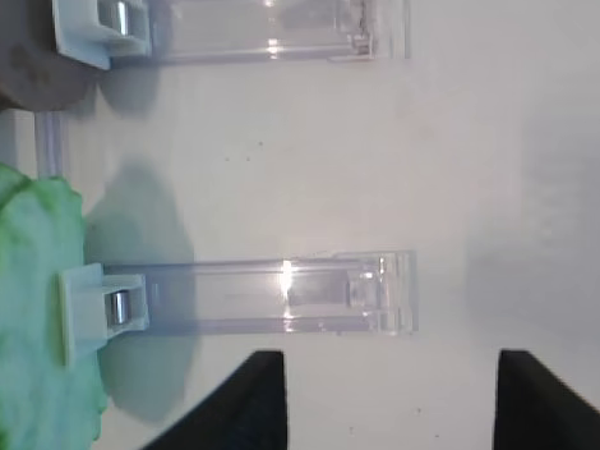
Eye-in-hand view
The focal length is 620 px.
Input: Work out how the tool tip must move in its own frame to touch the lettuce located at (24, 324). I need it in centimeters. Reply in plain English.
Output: Measured from the fingertips in the gripper's own frame, the lettuce located at (24, 324) lies 13.4 cm to the left, 3.7 cm down and 10.3 cm forward.
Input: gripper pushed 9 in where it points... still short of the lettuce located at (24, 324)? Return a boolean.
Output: false
